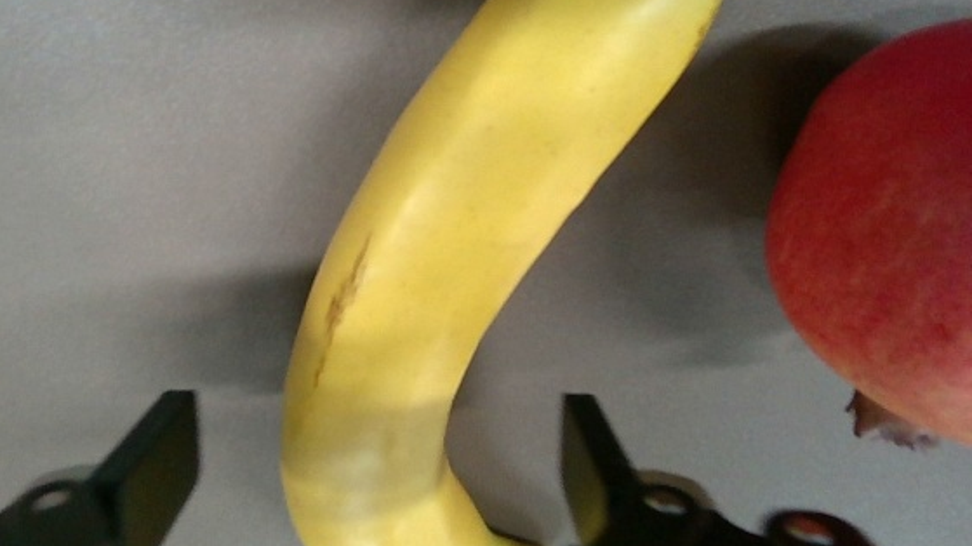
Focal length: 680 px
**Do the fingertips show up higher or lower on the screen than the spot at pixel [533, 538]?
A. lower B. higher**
B

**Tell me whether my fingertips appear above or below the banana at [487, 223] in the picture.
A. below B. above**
A

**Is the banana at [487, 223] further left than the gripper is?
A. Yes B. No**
B

